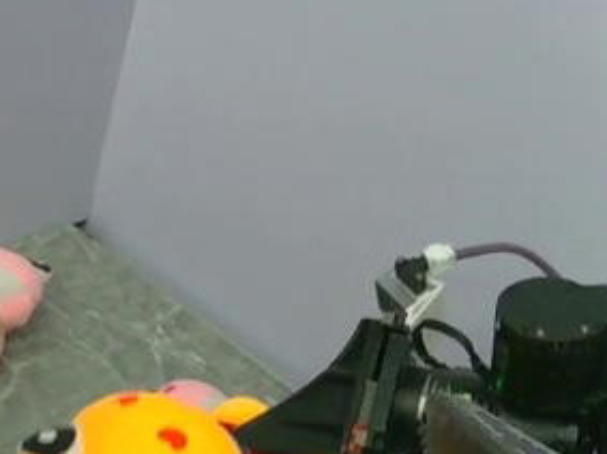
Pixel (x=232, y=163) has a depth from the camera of 103 centimeters.
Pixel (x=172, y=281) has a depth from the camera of 114 centimeters.
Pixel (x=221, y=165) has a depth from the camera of 104 centimeters.
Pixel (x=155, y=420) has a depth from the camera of 42 centimeters.
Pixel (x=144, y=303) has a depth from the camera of 106 centimeters.
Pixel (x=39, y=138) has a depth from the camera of 102 centimeters.
